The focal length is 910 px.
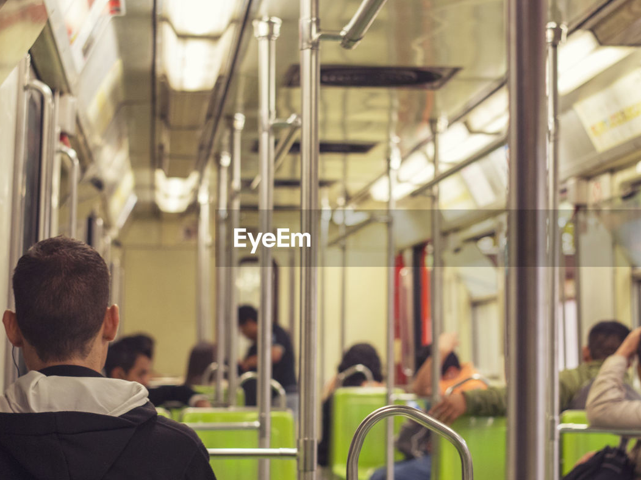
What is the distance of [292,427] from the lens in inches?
148

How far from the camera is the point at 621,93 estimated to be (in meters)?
4.78

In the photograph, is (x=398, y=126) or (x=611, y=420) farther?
(x=398, y=126)

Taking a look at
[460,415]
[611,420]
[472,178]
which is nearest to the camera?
[611,420]

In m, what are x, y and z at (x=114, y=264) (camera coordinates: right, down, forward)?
(-2.28, 0.27, 10.12)

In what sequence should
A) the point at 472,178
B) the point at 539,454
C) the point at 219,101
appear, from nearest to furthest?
the point at 539,454
the point at 219,101
the point at 472,178

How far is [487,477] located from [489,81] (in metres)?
2.18

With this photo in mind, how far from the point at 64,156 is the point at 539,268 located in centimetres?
359

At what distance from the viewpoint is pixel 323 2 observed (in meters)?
3.61

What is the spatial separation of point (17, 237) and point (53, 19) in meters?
0.79

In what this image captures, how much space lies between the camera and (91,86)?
4.53m

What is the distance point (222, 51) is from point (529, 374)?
345cm

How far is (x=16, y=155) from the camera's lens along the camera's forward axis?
9.31 feet

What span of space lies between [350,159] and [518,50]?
19.9ft

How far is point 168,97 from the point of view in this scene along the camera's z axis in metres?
5.28

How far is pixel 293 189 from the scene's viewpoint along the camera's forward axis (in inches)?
328

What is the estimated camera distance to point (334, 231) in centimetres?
920

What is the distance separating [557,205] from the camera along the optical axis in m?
3.27

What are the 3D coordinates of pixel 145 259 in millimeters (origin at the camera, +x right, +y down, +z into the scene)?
(-2319, 254, 12095)

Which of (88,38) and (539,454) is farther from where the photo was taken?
(88,38)

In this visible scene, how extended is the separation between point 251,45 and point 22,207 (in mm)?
1584

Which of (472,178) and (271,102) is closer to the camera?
(271,102)

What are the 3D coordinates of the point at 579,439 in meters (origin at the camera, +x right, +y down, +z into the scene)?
(1.12, 0.86, 3.92)
